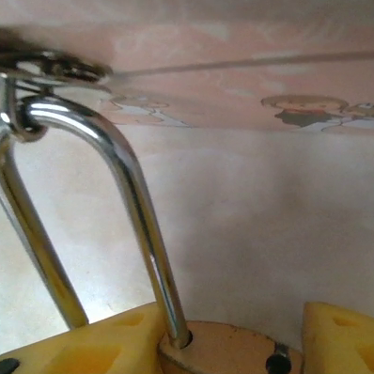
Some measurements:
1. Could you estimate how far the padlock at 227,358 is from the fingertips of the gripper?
14 mm.
